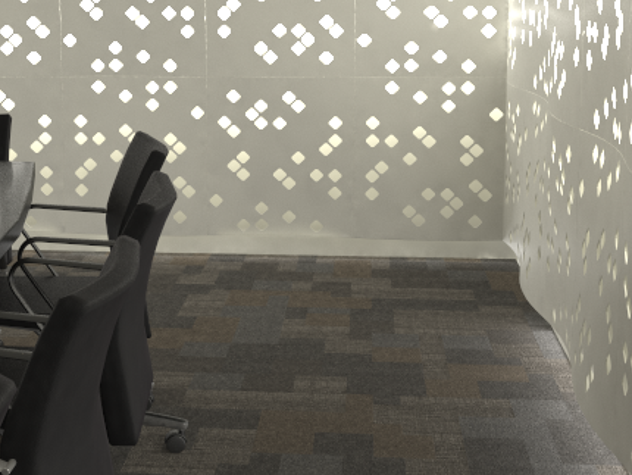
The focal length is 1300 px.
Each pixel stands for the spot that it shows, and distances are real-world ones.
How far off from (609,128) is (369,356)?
48.2 inches

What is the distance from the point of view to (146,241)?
2339 mm

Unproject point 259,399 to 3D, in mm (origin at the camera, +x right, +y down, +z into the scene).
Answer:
(-158, 445, 3621)

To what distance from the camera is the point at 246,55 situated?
5.18 metres

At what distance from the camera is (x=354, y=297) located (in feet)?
15.7

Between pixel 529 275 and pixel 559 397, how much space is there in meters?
0.71

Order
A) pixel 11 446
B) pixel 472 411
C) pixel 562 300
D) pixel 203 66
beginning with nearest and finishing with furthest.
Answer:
pixel 11 446 < pixel 472 411 < pixel 562 300 < pixel 203 66

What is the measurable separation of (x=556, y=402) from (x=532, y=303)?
65cm

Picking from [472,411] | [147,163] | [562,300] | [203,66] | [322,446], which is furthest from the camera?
[203,66]

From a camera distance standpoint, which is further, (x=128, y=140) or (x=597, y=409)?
(x=128, y=140)

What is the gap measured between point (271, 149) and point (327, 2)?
629 millimetres

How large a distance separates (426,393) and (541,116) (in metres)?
1.11

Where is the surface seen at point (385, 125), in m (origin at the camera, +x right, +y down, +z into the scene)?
(0.28, -0.45, 5.24)

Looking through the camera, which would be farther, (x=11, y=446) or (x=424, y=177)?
(x=424, y=177)

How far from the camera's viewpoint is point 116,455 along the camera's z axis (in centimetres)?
318

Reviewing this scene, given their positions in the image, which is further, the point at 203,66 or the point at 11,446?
the point at 203,66

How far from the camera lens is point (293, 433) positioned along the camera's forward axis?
3361 millimetres

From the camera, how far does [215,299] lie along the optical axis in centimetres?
473

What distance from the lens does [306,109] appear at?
5217 millimetres

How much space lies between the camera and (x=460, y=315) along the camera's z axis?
4.55 meters

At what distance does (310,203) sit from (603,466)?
2344mm

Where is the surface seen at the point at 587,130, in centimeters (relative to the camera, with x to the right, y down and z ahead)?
(68, -27, 336)

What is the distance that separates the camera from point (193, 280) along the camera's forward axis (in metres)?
5.02
